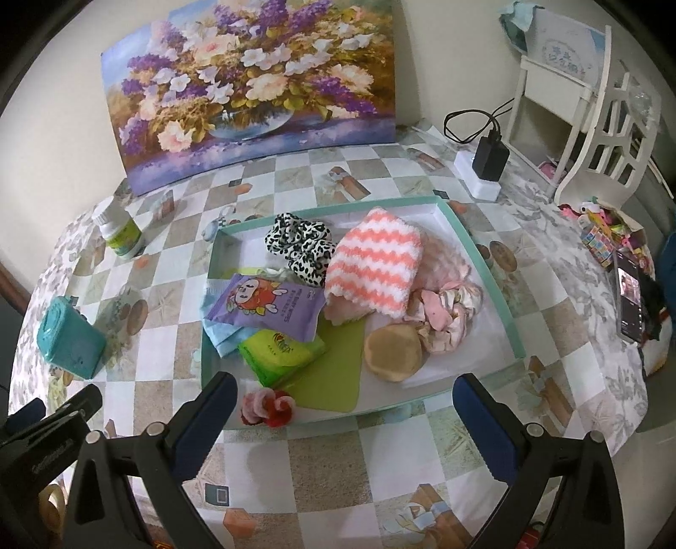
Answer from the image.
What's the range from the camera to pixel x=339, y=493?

Roughly 16.5 cm.

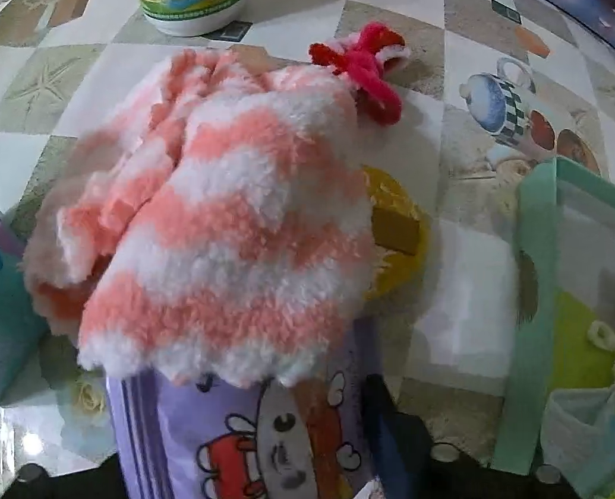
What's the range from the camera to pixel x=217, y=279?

Roughly 6.3 cm.

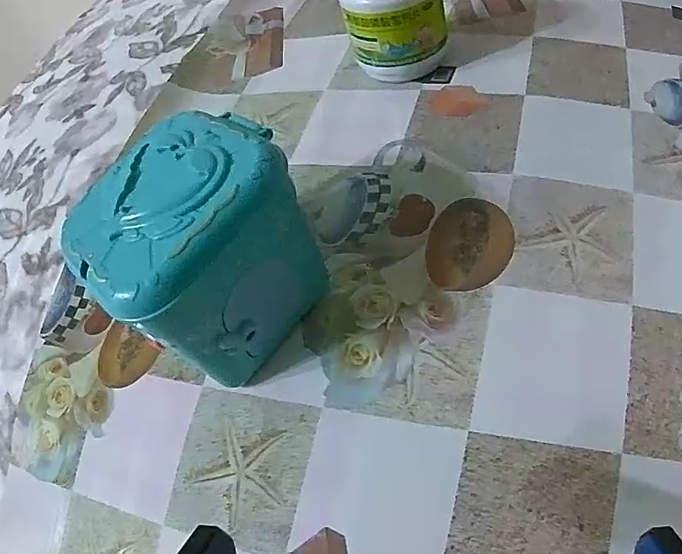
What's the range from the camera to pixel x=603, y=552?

Roughly 15.7 cm.

